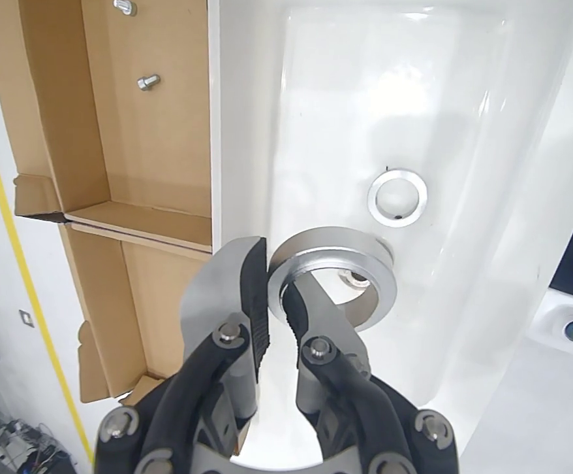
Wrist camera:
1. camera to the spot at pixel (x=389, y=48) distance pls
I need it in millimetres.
256 millimetres.
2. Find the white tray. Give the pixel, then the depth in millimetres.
(x=223, y=116), 225 millimetres
